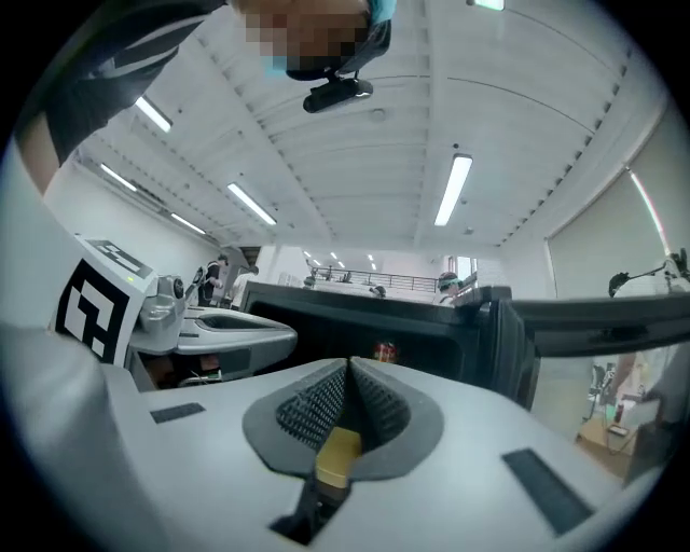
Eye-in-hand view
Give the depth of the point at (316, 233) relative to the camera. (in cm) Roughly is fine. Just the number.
457
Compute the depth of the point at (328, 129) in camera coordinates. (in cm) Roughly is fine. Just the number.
177
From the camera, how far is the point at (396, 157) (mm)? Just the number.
2042
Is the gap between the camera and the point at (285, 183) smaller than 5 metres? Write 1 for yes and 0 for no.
1
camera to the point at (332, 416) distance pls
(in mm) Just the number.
79
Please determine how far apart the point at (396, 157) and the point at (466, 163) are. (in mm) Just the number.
999
